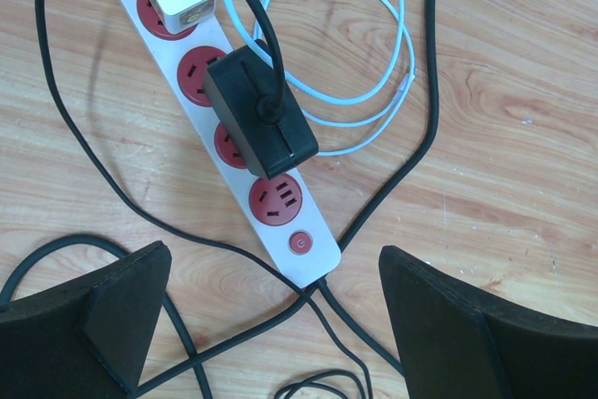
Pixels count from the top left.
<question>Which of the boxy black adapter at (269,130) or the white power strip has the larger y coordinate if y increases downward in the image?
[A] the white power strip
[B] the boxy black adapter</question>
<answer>[A] the white power strip</answer>
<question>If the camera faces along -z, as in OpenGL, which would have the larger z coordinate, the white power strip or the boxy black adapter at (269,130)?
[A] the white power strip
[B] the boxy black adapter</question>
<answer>[B] the boxy black adapter</answer>
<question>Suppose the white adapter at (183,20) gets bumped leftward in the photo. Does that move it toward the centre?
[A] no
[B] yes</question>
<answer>[A] no</answer>
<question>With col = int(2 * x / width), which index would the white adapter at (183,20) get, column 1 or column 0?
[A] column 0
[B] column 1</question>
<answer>[A] column 0</answer>
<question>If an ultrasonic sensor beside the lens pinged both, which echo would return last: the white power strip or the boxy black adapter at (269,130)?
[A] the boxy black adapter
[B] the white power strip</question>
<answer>[B] the white power strip</answer>
